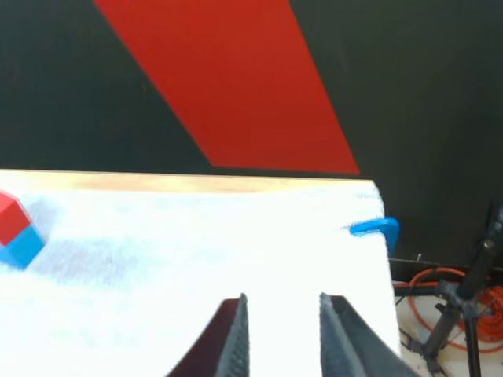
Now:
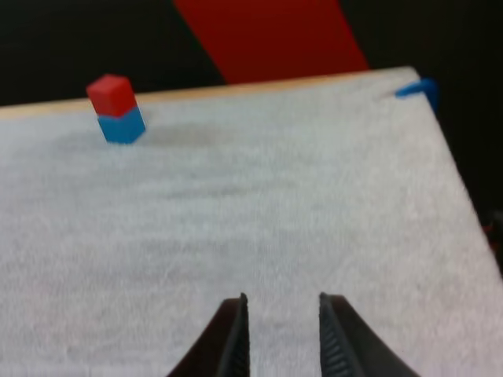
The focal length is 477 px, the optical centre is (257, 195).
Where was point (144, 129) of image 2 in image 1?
[41, 247]
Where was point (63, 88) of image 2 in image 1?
out of view
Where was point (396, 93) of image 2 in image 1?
[351, 229]
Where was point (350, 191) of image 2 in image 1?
out of view
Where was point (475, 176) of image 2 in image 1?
[431, 221]
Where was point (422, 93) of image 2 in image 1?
[379, 233]
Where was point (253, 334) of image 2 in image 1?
out of view
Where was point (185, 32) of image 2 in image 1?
[121, 52]
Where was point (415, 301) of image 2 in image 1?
out of view
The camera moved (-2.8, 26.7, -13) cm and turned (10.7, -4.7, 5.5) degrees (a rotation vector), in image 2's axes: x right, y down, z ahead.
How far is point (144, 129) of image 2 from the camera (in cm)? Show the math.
In image 1: (41, 247)
Lens distortion: small
Without the rotation = (41, 247) rotated by (-10.7, 4.7, -5.5) degrees = (89, 356)
Shift in y = 356 - 129 = 227 px
Pixels from centre = 356 - 195 = 161 px
Depth = (focal length * move down - pixels from centre * move ahead) / shift = (477 * 26.7 - 161 * (-13)) / 227 = (12735.9 - (-2093)) / 227 = 14828.9 / 227 = 65.3 cm
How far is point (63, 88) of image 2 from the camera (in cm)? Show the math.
In image 1: out of view, so can't triangulate
Depth by eye: about 106.1 cm
